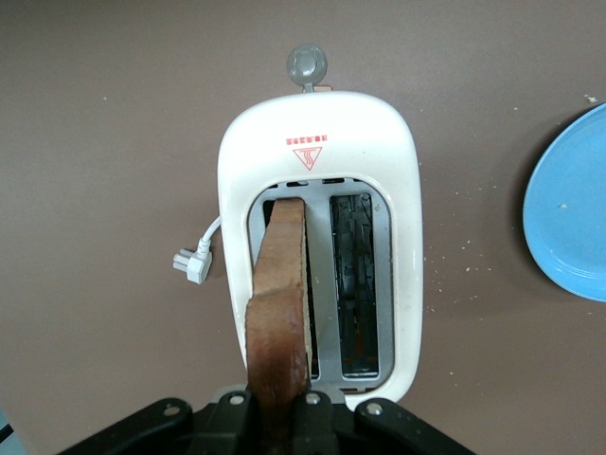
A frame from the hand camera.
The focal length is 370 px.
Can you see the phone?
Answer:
No.
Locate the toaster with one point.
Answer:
(317, 142)
